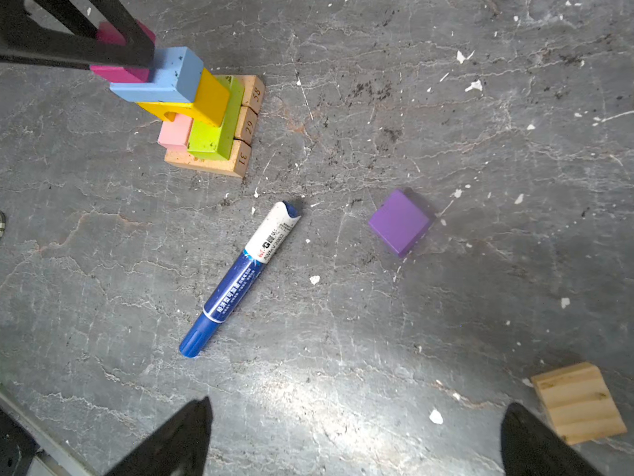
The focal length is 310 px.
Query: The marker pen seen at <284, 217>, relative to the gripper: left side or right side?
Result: It's left for the marker pen seen at <284, 217>.
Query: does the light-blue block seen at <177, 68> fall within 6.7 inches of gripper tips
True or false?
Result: false
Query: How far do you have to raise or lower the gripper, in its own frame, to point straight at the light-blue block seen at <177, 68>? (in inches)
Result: For the arm to point straight at the light-blue block seen at <177, 68>, its up/down shift in the gripper's frame is 3.6 inches up.
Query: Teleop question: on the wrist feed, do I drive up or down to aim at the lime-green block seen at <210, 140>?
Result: Up, in the image.
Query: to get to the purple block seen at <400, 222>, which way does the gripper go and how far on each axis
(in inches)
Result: 1.2 inches to the right, 0.3 inches up and 4.6 inches forward in the gripper frame.
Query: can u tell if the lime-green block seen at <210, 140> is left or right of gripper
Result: Going by the photo, left.
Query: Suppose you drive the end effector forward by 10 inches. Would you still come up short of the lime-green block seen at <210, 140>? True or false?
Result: false
